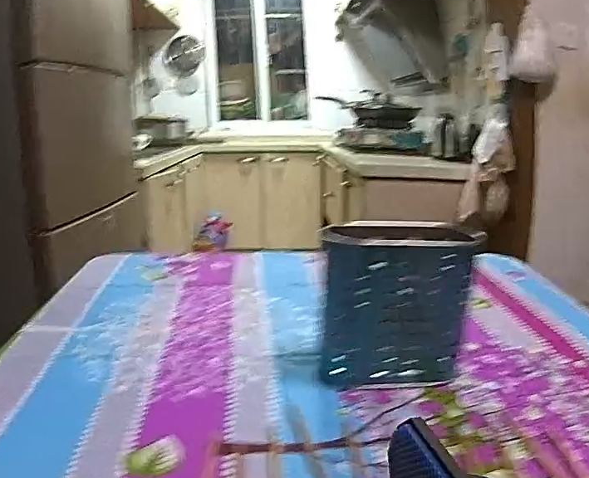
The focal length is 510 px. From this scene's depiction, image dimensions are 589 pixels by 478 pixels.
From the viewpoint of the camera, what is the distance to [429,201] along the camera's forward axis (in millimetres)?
1942

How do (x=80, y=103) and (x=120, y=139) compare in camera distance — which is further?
(x=120, y=139)

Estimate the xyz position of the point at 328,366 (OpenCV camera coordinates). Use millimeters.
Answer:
(35, 120, 479)

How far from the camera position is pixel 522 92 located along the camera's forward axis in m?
1.620

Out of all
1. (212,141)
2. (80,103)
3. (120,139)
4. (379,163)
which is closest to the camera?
(80,103)

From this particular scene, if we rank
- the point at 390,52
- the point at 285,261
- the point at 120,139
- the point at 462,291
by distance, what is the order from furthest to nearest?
1. the point at 390,52
2. the point at 120,139
3. the point at 285,261
4. the point at 462,291

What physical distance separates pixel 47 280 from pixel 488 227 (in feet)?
5.242

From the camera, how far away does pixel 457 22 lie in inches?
85.73

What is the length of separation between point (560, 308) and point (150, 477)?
24.38 inches

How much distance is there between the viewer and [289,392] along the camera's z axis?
0.464 metres

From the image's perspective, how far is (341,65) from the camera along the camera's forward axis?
365.1 cm

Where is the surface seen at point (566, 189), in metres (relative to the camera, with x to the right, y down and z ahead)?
(1.000, -0.188, 1.664)

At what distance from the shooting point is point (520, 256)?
173.7 centimetres

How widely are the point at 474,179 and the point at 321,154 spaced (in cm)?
150.1

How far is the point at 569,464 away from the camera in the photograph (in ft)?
1.154

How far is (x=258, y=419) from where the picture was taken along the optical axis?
41.9cm

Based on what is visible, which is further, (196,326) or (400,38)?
(400,38)

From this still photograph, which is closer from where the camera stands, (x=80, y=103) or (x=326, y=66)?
(x=80, y=103)

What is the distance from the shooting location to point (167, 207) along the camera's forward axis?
2.233m

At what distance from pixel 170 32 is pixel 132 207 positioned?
254.6 centimetres

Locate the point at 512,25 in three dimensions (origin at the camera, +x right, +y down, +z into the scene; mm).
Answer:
(806, -749, 1594)

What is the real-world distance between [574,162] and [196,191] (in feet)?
6.923

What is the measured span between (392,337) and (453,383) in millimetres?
90
